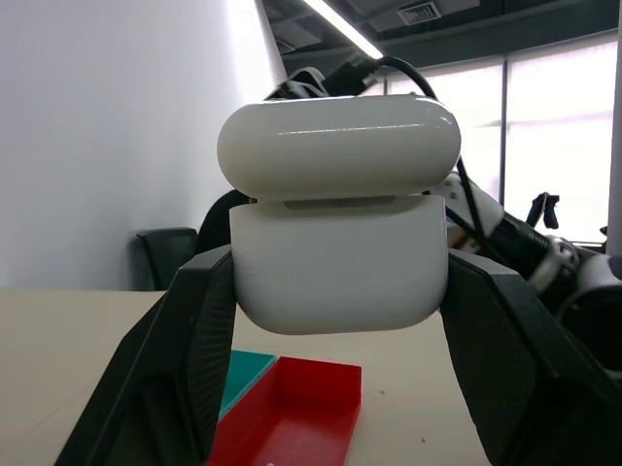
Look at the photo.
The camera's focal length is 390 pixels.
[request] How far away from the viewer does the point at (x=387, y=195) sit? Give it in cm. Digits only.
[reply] 8.6
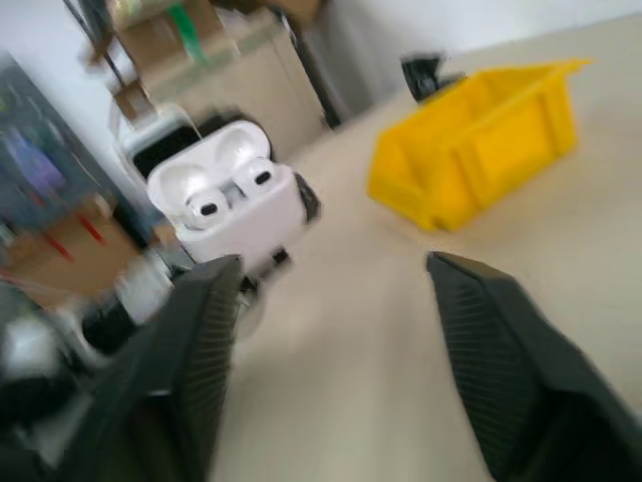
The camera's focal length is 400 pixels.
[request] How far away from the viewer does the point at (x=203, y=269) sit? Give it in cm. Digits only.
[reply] 8.9
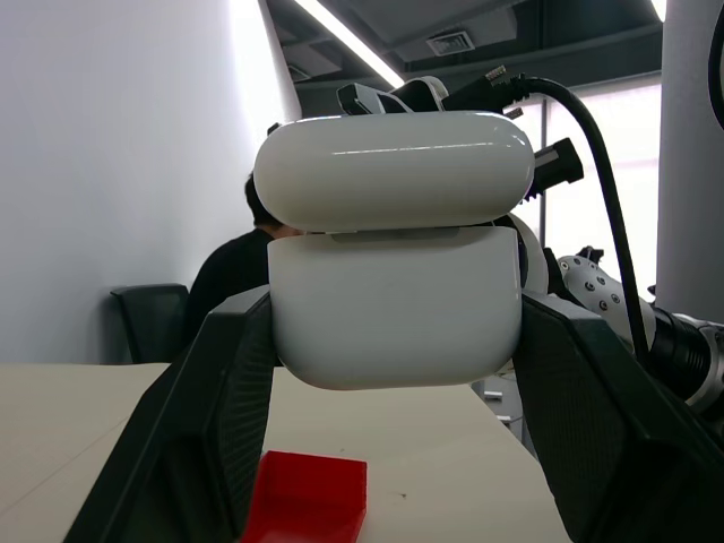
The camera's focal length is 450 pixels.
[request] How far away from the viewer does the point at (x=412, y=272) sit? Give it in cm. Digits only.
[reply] 8.7
